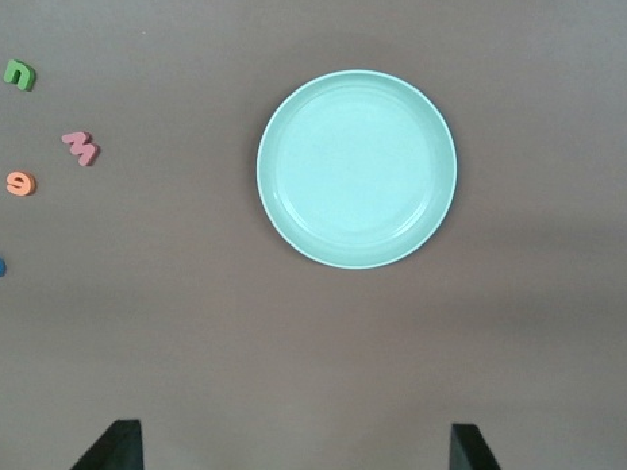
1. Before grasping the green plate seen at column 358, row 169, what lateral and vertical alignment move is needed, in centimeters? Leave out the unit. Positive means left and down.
[-3.8, -9.3]
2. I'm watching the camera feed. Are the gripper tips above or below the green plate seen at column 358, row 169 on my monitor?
below
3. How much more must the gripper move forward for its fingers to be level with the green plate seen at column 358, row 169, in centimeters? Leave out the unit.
38.7
